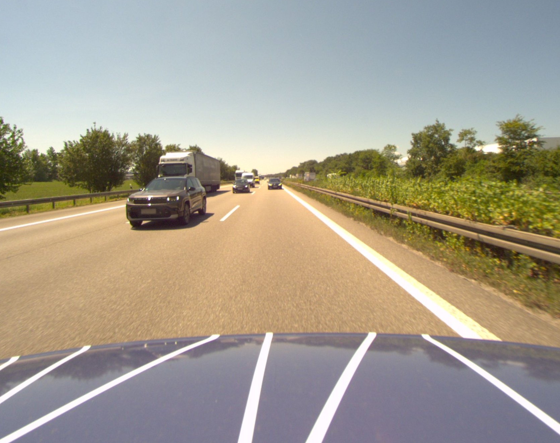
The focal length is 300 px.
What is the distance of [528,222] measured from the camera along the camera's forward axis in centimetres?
470

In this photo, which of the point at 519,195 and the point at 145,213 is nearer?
the point at 519,195

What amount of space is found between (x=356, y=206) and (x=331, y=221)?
1.54 m

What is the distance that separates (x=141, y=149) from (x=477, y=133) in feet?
153

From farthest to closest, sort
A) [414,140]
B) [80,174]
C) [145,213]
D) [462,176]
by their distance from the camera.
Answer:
[414,140], [462,176], [80,174], [145,213]

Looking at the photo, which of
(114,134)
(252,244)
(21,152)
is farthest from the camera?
(114,134)

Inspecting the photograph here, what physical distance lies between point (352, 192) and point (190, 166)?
1604 cm

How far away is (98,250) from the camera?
7.46 meters

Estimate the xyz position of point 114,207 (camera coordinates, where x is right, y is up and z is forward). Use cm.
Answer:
(-1059, 94, 1907)

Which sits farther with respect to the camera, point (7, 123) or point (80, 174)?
point (80, 174)

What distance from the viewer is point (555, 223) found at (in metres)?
4.18

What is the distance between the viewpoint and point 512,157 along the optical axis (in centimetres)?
3238

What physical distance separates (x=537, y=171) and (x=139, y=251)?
37.4 m

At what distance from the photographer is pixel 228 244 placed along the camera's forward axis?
776cm

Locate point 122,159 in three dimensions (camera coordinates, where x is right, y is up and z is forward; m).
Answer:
(-17.29, 6.80, 32.14)

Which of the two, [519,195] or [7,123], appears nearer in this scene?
[519,195]

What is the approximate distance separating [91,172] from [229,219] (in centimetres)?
2470

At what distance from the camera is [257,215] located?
506 inches

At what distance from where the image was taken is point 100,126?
3068cm

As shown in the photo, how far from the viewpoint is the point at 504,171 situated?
33.5m

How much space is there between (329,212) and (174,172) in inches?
602

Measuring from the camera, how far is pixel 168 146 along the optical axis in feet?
175

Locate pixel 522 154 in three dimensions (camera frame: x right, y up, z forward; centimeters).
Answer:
(2462, 692, 3127)
